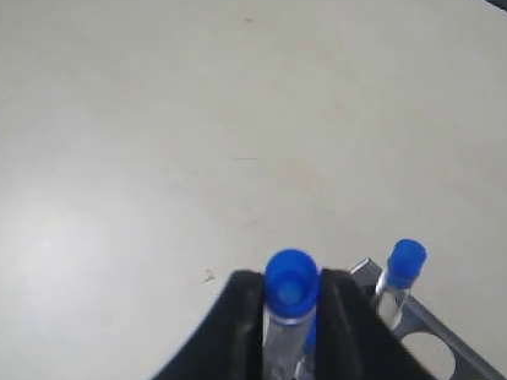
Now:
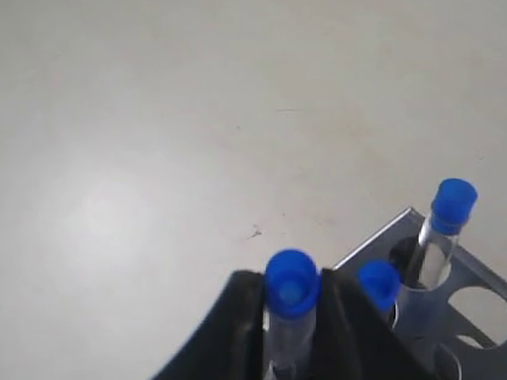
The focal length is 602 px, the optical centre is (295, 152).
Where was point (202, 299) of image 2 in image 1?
[155, 343]
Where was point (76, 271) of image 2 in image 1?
[30, 314]
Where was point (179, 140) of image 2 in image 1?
[136, 185]
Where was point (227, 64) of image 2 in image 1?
[185, 112]
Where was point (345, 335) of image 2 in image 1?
on the gripper
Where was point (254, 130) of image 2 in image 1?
[209, 177]
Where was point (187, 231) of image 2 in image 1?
[143, 275]
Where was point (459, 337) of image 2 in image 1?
out of view
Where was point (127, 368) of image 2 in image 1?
out of view
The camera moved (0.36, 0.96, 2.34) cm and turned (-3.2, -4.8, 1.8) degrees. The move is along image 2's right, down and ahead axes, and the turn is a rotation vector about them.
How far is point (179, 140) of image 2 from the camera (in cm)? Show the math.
Same point in image 1: (136, 185)
Lens distortion: small
With the camera's turn undone = (136, 185) rotated by (3.2, 4.8, -1.8) degrees = (190, 155)
Disparity in y = 155 − 140 = 15 px
Pixels from centre = 155 − 152 = 3 px
Depth = (focal length × move down − pixels from centre × move ahead) / disparity = (602 × 0.96 − 3 × 2.34) / 15 = (577.92 − 7.02) / 15 = 570.9 / 15 = 38.1 cm
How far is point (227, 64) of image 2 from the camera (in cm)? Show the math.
Same point in image 1: (185, 112)
Lens distortion: small
With the camera's turn undone = (185, 112) rotated by (3.2, 4.8, -1.8) degrees = (234, 81)
Disparity in y = 81 − 64 = 17 px
Pixels from centre = 81 − 152 = -71 px
Depth = (focal length × move down − pixels from centre × move ahead) / disparity = (602 × 0.96 − (-71) × 2.34) / 17 = (577.92 − (-166.14)) / 17 = 744.06 / 17 = 43.8 cm
